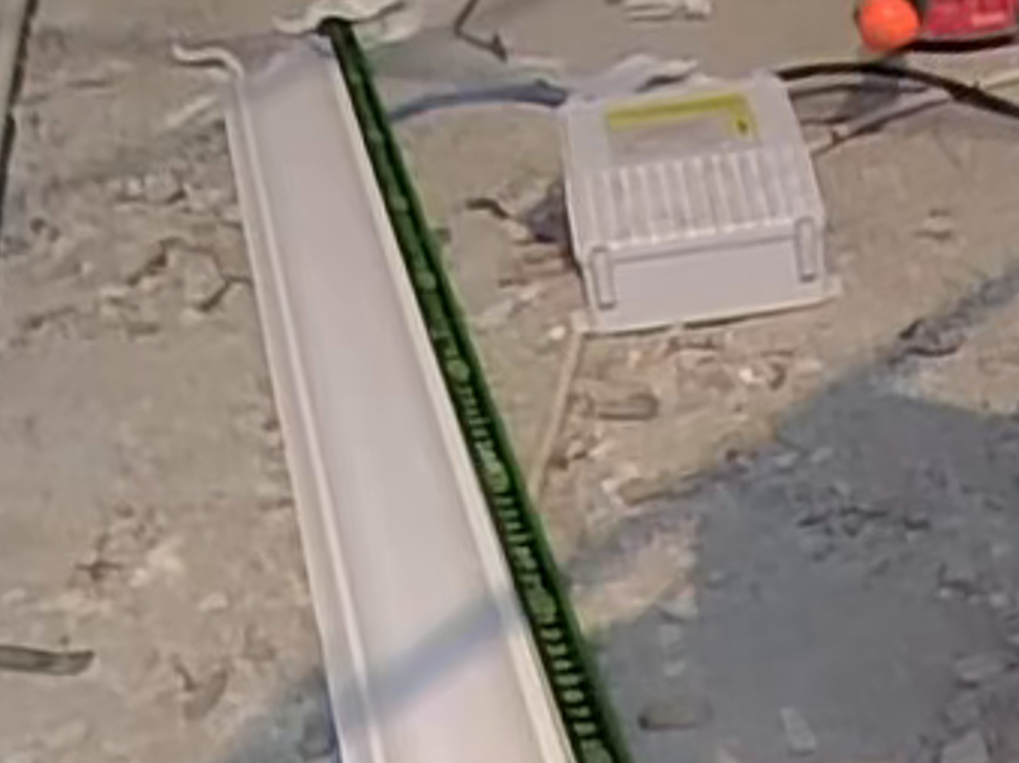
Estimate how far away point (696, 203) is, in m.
0.997
